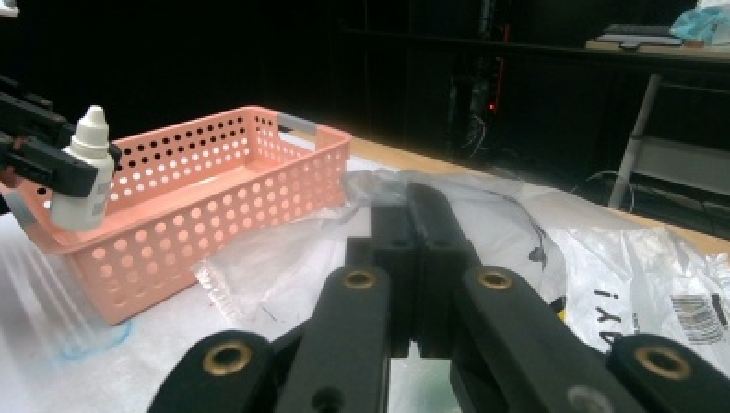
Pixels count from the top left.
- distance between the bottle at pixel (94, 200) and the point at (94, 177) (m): 0.02
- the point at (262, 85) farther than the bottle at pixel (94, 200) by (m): 1.09
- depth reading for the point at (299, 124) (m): 0.49
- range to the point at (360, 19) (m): 1.53
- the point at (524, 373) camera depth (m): 0.05
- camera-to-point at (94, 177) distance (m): 0.25
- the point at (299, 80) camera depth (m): 1.46
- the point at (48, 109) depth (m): 0.28
